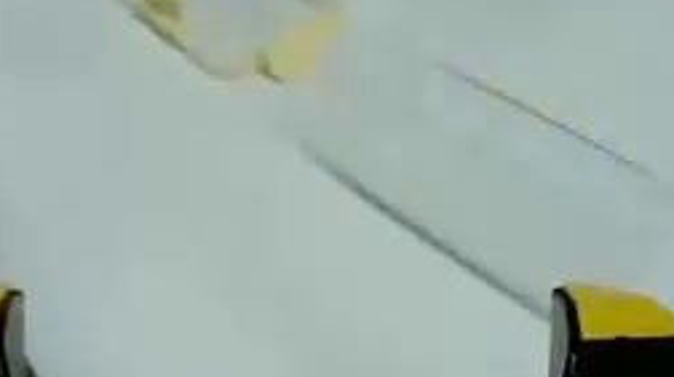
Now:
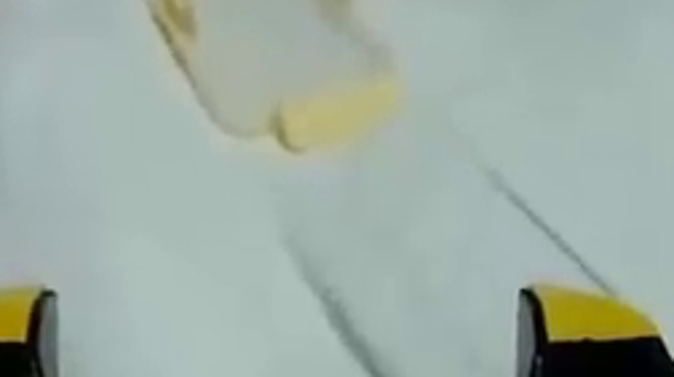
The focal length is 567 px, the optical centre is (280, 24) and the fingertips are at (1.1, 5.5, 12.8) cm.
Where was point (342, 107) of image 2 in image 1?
[306, 41]
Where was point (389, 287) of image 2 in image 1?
[386, 157]
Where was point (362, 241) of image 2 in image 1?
[354, 130]
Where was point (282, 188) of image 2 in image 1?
[275, 107]
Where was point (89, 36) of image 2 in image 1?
[85, 37]
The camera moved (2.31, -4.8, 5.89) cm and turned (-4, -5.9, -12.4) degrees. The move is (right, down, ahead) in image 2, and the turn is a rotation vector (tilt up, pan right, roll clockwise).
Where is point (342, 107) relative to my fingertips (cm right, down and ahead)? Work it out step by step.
Match in image 1: (306, 41)
Lens distortion: small
Without the rotation = (306, 41) rotated by (4, 5.9, 12.4) degrees = (365, 13)
Disparity in y = 13 - 107 = -94 px
Pixels from centre = 13 - 24 = -11 px
Depth = (focal length * move down - pixels from centre * move ahead) / disparity = (567 * (-4.8) - (-11) * 5.89) / (-94) = (-2721.6 - (-64.79)) / (-94) = -2656.81 / (-94) = 28.3 cm
Right of the camera = (x - centre x) * depth / focal length = (342 - 280) * 28.3 / 567 = 3.1 cm
Down from the camera = (y - centre y) * depth / focal length = (107 - 24) * 28.3 / 567 = 4.1 cm
Offset = (right, down, depth) - fingertips = (3.1, 4.1, 28.3) - (1.1, 5.5, 12.8) = (2.0, -1.4, 15.5) cm
Would closing now pinch that exact spot? no
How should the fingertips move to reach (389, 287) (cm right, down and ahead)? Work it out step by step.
Match in image 1: (386, 157)
Lens distortion: too large to triangulate
Estimated depth: about 20.9 cm
Right of the camera: about 4.4 cm
Down from the camera: about 10.6 cm
Offset = (right, down, depth) - fingertips = (4.4, 10.6, 20.9) - (1.1, 5.5, 12.8) = (3.3, 5.1, 8.1) cm
Would closing now pinch that exact spot? no
